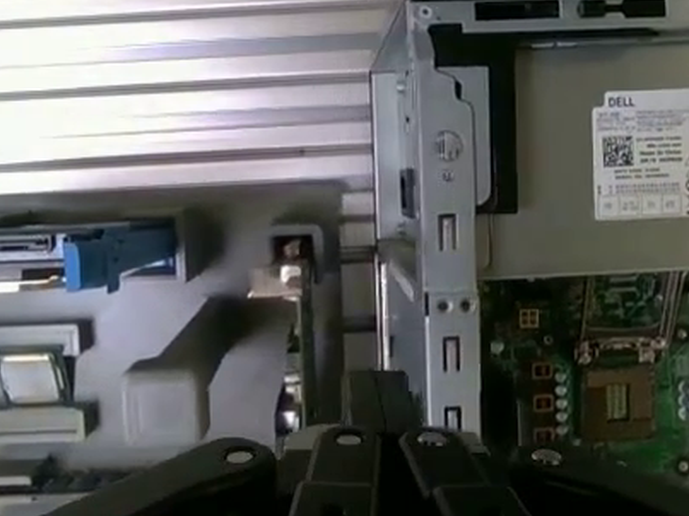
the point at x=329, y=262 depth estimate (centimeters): 37.6
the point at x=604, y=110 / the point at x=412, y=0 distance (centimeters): 7.3
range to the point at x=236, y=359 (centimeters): 37.9
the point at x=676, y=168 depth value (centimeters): 22.5
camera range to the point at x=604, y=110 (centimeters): 22.1
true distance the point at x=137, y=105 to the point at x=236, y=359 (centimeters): 15.2
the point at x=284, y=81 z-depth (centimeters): 36.9
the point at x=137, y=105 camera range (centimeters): 36.8
